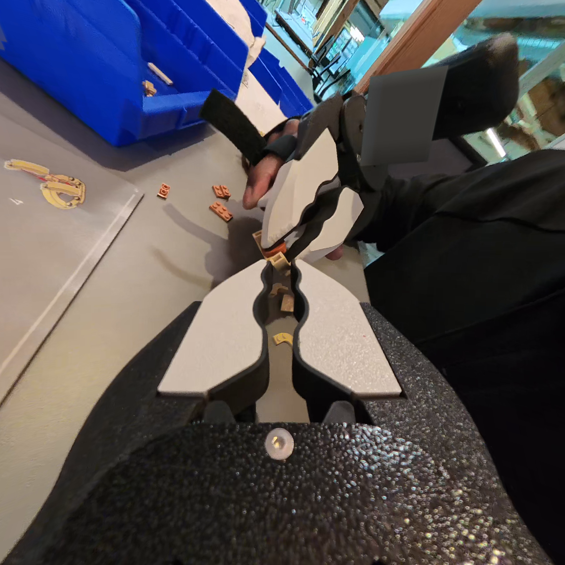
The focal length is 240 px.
Estimate the distance from the camera to the point at [212, 213]. [cm] Digits only.
25.3
Camera-to-point at [491, 347] range in cm? Digits only.
22.4
What's the distance from my viewpoint to the point at [460, 27] in cm? Digits only.
385.6
Estimate how far from the lens the point at [77, 33] is. [cm] Digits only.
16.0
Is the point at [215, 23] farther from the camera than the point at [53, 405], or is it the other way around?
point at [215, 23]
Looking at this photo, what's the depth of the point at [277, 335] in cm? Digits only.
21.8
